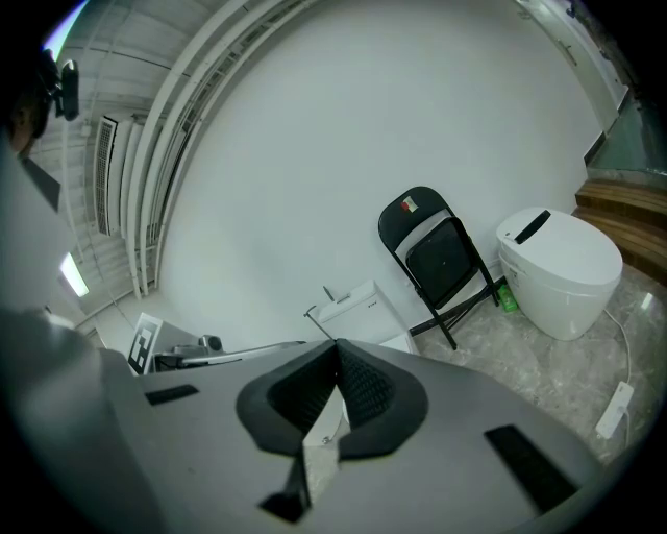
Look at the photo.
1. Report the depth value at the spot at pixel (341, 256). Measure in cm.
about 107.0 cm
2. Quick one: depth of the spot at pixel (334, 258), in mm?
about 1088 mm
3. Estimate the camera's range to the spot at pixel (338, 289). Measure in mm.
about 1169 mm
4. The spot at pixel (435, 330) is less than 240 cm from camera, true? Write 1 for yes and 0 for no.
1
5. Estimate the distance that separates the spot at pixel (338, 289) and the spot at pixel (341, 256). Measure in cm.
about 26.5 cm
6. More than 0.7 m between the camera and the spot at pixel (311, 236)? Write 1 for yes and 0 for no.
1
